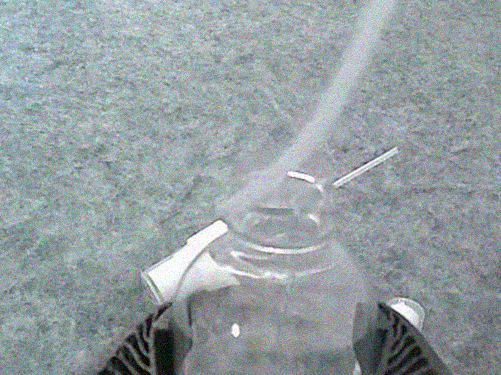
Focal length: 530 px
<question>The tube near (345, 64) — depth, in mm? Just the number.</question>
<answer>399</answer>
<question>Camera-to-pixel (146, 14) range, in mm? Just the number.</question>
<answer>397</answer>
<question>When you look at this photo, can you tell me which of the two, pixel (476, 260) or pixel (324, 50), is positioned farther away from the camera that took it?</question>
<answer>pixel (324, 50)</answer>
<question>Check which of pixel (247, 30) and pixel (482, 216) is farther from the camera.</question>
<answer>pixel (247, 30)</answer>
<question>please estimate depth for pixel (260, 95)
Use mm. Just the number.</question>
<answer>369</answer>
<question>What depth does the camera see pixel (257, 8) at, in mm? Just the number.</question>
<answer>418</answer>
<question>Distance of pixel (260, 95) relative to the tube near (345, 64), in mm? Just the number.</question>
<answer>75</answer>
